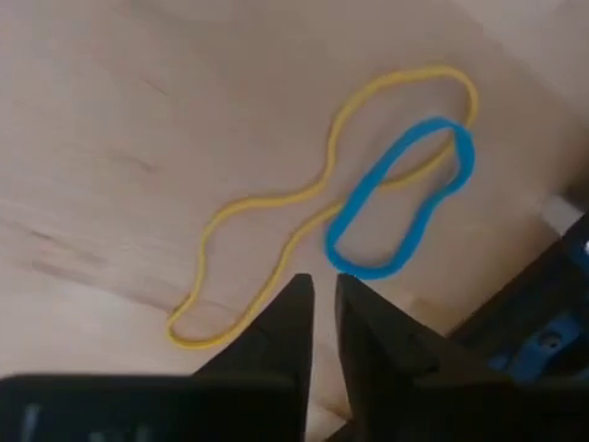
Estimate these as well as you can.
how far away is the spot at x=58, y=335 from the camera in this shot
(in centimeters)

17.4cm

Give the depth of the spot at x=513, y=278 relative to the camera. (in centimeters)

18.1cm

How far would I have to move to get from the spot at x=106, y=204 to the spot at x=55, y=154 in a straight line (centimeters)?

2.3cm

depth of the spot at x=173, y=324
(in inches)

7.0in

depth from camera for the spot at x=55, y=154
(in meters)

0.128m

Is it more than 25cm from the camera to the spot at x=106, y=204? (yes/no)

No

